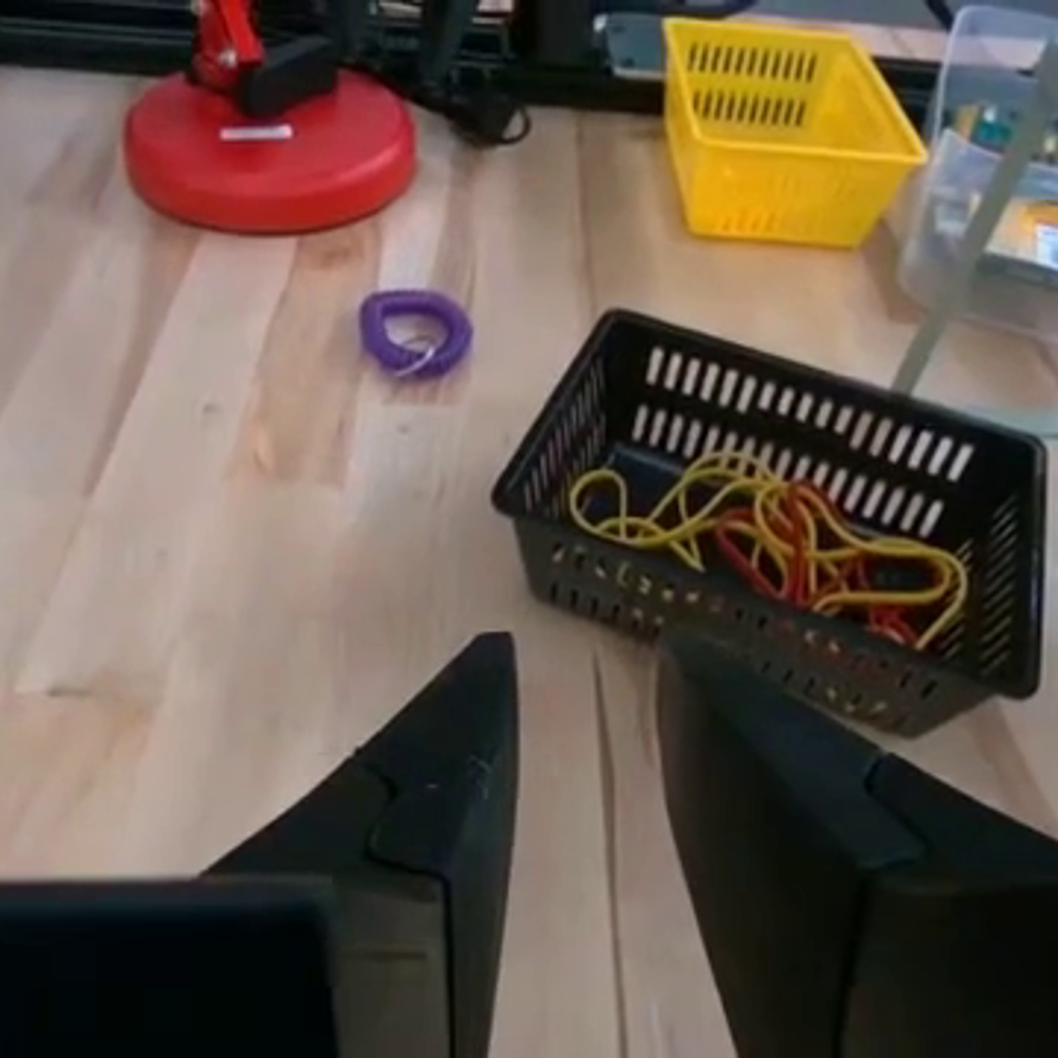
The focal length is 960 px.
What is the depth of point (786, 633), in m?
0.27
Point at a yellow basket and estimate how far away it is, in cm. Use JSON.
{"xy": [809, 121], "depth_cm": 56.3}
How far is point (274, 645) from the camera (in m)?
0.30
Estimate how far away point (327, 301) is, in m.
0.42
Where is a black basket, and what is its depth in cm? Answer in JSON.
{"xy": [668, 395], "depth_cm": 35.1}
